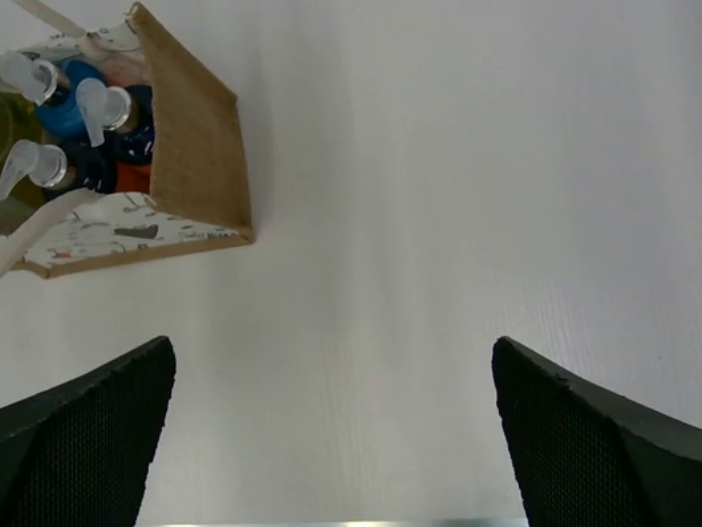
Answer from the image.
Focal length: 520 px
the camera and point (386, 234) less than 90 centimetres apart?
Yes.
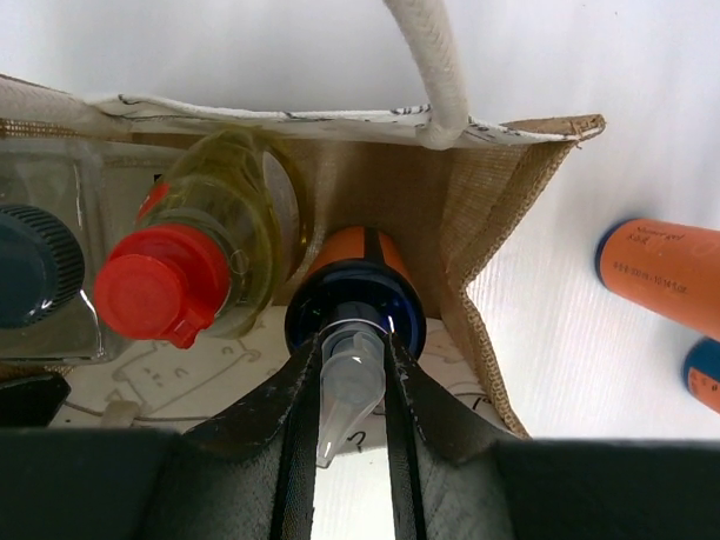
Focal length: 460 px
the camera and point (26, 302) less than 30 centimetres apart?
Yes.
